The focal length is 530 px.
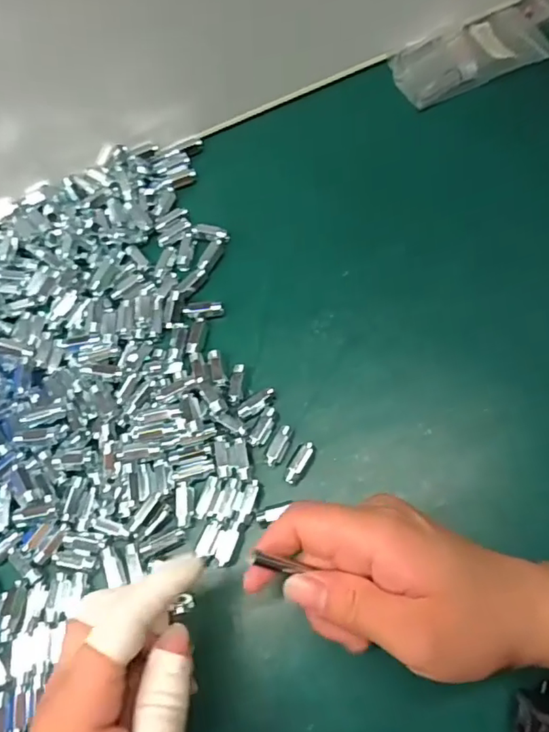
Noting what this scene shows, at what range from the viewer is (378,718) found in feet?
0.918

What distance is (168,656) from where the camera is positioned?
23.5 cm

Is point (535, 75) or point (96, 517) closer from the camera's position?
point (96, 517)

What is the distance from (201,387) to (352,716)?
20.8 centimetres

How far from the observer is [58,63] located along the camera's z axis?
15.47 inches

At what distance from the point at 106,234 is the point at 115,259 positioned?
0.067ft

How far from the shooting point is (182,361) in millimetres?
372

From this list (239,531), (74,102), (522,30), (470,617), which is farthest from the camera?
(522,30)

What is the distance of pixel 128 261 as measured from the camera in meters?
0.406

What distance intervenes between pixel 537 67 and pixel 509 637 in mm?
427

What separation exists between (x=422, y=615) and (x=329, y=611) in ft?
0.137

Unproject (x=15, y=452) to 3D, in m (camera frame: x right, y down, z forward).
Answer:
(-0.175, 0.059, 0.355)

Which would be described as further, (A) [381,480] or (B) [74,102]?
(B) [74,102]

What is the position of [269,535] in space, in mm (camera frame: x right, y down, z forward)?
(-3, 84, 258)

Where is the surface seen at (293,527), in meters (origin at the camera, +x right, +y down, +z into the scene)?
(0.009, 0.079, 0.256)

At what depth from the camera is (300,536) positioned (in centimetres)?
25.5

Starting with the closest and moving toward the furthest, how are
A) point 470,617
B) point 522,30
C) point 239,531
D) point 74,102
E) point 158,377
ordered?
point 470,617, point 239,531, point 158,377, point 74,102, point 522,30

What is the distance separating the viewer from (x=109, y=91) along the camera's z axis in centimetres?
41.4

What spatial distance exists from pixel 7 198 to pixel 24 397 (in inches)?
6.59

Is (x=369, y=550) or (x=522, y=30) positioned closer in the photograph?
(x=369, y=550)

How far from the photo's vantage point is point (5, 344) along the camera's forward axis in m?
0.374

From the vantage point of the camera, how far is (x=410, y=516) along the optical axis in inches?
9.96

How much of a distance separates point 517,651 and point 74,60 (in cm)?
46.3
